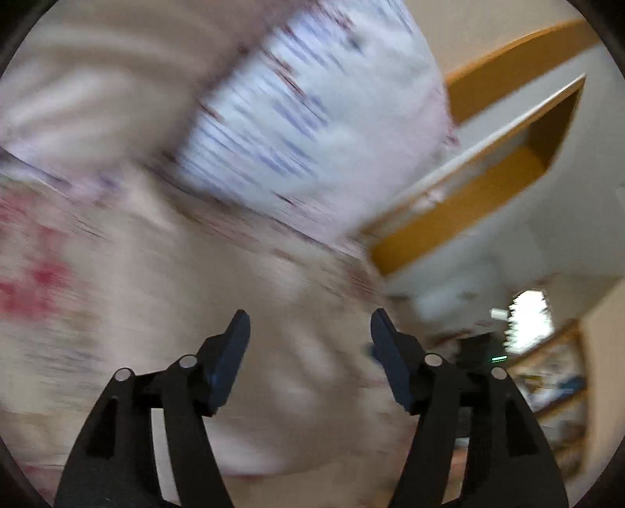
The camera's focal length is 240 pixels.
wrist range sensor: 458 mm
1. Between the spot at (373, 403) and the spot near (305, 117), which is at greater depth?
The spot at (373, 403).
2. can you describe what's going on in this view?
the gripper is open over what looks like a bed with pale, patterned bedding and a couple of pillows. the room is tilted and blurry, with shelves on the right and a bright patch of light in the background.
3. By what amount is the spot at (279, 116) deeper than the spot at (153, 311) in mm?
75 mm.
4. Has the spot at (488, 140) got more than 400 mm of space between it and the camera? Reply YES or NO.
YES.
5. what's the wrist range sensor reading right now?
458 mm
6. Of the two, the spot at (402, 432) and the spot at (134, 132), which one is farther back?
The spot at (402, 432).
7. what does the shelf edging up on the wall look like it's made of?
it looks like it's made of wood.
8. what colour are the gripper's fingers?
the gripper's fingers are black.
